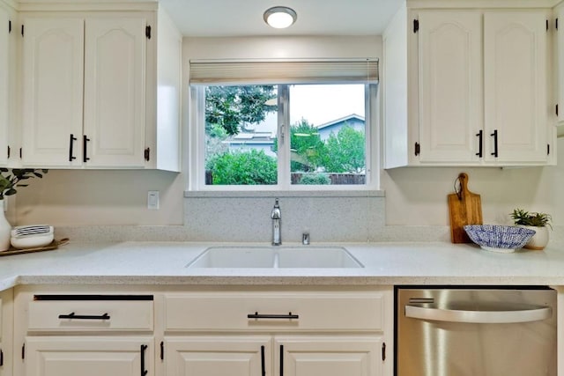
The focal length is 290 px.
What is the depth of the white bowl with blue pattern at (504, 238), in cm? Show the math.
Endpoints: (463, 229), (536, 232)
Physical size ~ 38.3 cm
Apparent size = sqrt((536 - 463)**2 + (232 - 229)**2) = 73 px
Distance = focal length * physical size / apparent size = 290 * 38.3 / 73 = 152.2 cm
